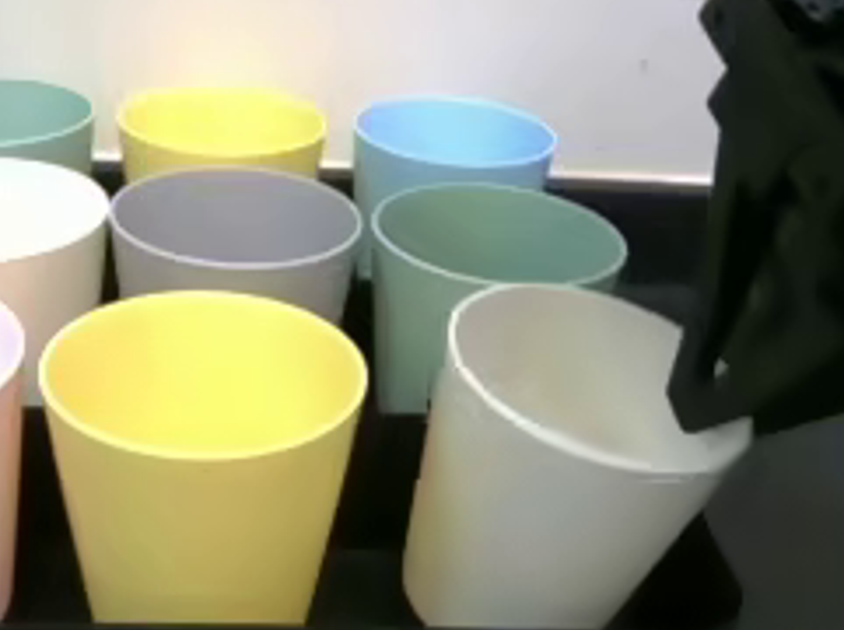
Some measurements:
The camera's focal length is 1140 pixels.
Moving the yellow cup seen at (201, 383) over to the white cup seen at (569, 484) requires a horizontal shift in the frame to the right.
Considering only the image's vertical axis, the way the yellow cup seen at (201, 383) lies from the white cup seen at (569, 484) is up.
